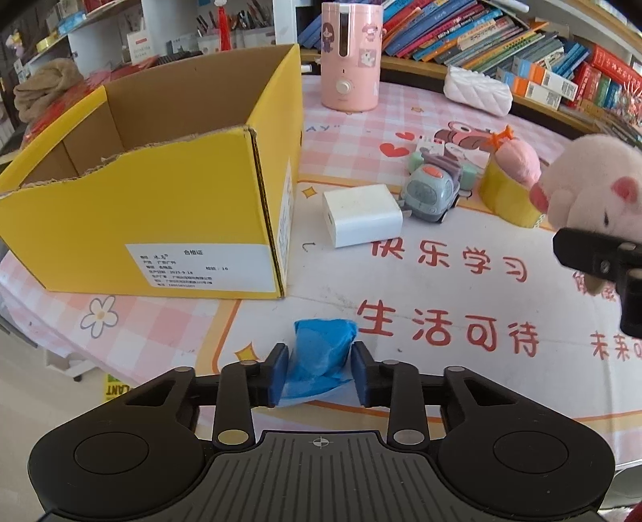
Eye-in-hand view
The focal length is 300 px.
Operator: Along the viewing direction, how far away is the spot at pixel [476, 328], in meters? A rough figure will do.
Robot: 0.18
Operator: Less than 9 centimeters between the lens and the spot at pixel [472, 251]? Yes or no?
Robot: No.
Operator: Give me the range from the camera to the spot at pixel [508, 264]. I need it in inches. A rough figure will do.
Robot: 8
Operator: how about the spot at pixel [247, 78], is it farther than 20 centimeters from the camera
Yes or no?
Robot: Yes.
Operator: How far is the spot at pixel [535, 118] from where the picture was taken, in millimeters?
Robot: 434
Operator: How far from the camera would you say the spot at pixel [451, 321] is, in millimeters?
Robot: 182
